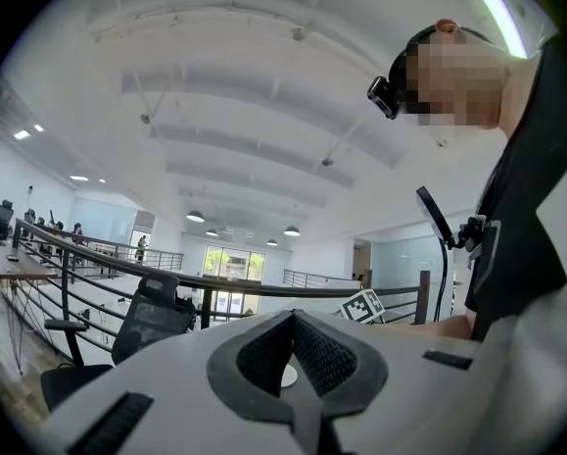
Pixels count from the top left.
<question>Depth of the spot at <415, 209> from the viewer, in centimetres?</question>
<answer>220.8</answer>
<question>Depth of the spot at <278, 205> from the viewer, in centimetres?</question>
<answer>597.8</answer>
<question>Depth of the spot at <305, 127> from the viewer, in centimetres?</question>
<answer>265.7</answer>
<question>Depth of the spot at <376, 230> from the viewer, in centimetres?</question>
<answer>306.7</answer>
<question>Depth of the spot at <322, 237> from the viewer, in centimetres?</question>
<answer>504.2</answer>
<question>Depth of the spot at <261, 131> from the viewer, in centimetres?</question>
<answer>291.3</answer>
